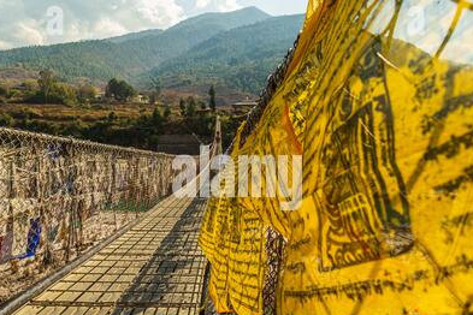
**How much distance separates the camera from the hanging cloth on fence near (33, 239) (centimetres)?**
about 308.7 cm

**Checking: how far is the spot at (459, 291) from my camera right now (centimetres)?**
about 84.4 cm

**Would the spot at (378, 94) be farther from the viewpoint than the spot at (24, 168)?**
no

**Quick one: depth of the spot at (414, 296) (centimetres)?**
about 86.3 cm

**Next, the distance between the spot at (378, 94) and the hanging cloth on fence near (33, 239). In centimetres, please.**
about 280.7 cm

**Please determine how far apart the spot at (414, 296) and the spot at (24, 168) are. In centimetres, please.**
about 253.2 cm

